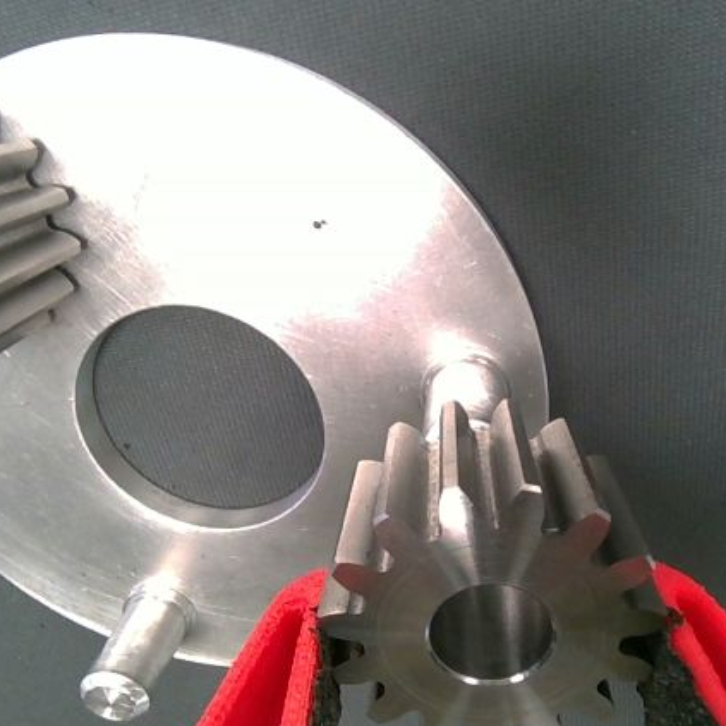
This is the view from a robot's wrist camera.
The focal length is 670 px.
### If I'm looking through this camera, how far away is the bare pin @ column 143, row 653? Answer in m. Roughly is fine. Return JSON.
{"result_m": 0.14}

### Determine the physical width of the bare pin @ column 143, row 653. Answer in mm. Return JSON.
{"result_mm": 13}

